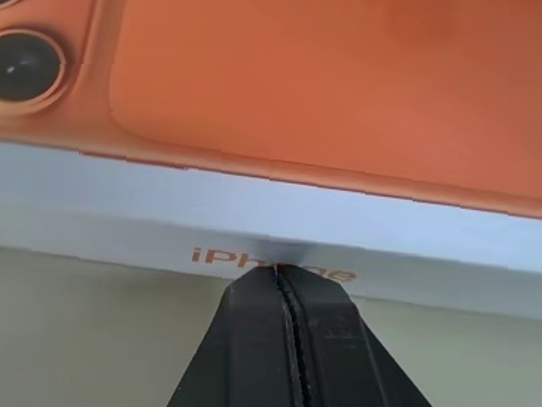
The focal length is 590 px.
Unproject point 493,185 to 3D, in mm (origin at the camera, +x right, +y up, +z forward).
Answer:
(34, 3, 94)

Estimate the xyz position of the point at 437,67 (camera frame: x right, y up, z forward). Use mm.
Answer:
(28, 23, 102)

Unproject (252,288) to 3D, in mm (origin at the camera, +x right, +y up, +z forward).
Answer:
(-3, -12, 81)

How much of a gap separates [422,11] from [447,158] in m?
0.028

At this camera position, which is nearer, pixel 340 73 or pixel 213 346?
pixel 213 346

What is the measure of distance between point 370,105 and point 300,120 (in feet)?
0.040

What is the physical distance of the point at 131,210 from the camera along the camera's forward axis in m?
0.082

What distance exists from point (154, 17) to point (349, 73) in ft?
0.107

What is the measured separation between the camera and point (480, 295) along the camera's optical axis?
9.6 centimetres

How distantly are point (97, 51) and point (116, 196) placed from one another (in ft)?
0.082

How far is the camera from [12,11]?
91mm

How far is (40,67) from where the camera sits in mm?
88

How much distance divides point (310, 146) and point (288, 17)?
0.94 inches

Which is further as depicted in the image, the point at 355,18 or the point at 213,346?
the point at 355,18

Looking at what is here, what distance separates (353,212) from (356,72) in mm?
25

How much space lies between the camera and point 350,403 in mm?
62

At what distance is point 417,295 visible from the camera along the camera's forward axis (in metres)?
0.098

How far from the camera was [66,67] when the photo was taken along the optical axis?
0.089 meters

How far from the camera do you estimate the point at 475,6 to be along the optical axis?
4.28 inches

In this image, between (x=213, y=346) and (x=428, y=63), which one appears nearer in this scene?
(x=213, y=346)

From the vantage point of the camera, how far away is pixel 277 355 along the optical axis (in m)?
0.068
